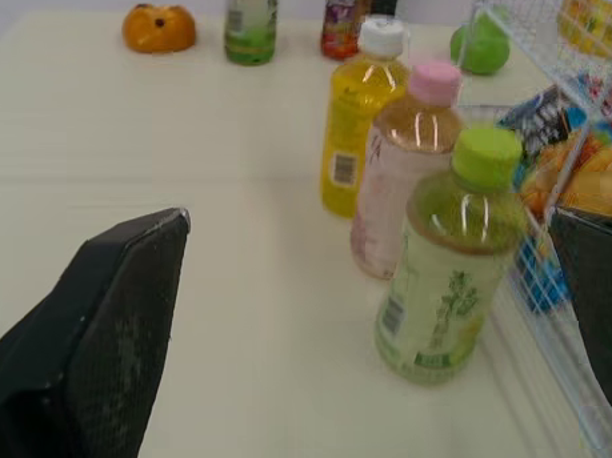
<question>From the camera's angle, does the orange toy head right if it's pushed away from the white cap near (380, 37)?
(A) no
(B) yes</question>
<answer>(A) no</answer>
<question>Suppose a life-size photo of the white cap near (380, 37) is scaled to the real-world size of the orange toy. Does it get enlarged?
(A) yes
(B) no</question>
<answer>(A) yes</answer>
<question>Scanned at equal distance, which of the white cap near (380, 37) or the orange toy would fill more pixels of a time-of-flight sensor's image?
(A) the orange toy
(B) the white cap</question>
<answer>(A) the orange toy</answer>
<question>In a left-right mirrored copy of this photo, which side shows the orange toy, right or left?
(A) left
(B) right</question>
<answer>(B) right</answer>
